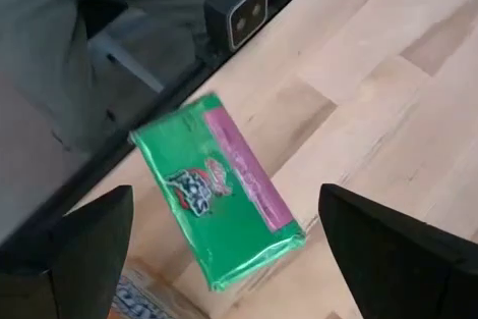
<question>how far left or right do the fingers have to go to be in line with the green cereal box located at (217, 197)
Use centimeters.</question>
<answer>left: 0.3</answer>
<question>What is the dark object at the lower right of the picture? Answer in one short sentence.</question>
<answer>It is one of the gripper's fingers.</answer>
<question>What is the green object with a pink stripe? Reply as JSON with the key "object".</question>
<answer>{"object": "package"}</answer>
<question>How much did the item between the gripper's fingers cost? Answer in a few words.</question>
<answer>Can't tell from the photo.</answer>
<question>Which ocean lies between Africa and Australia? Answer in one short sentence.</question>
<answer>The Indian Ocean lies between Africa and Australia.</answer>
